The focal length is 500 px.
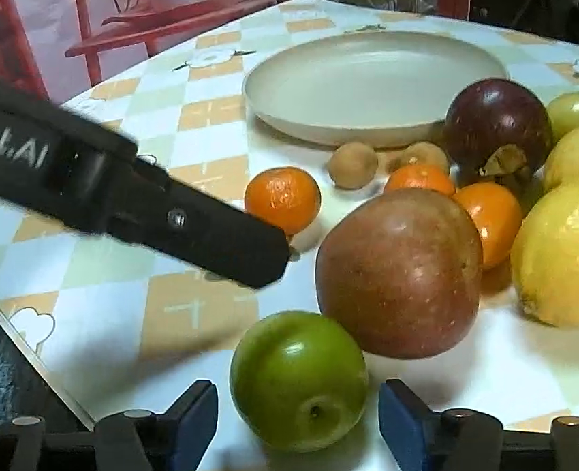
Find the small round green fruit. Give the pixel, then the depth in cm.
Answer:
(299,380), 14.3 cm

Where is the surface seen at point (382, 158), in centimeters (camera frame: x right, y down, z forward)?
(5.6, -4.7, 30.1)

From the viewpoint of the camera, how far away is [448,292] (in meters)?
0.155

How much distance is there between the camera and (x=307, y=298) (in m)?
0.219

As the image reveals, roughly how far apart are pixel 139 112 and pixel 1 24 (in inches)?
23.91

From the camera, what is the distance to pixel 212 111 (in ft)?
1.295

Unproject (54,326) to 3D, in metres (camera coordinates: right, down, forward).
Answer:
(-0.117, 0.044, 0.232)

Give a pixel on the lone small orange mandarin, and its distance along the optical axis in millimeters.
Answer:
(283,198), 236 millimeters

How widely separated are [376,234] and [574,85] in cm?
31.2

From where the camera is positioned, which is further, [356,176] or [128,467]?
[356,176]

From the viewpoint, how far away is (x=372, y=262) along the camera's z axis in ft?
0.524

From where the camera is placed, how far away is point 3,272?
0.273m

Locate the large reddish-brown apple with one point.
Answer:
(398, 273)

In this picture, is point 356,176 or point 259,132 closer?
point 356,176

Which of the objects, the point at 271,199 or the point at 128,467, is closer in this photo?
the point at 128,467

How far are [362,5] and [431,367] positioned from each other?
3.447 ft

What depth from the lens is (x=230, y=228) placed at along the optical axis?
0.356 ft

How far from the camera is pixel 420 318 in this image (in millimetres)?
155

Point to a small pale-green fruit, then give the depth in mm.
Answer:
(578, 111), 244 mm

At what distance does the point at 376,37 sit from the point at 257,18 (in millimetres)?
252

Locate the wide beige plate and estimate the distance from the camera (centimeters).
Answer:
(370, 93), 36.5 centimeters

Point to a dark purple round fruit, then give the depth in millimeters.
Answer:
(496, 123), 228 millimeters

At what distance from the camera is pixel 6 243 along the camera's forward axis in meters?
0.298
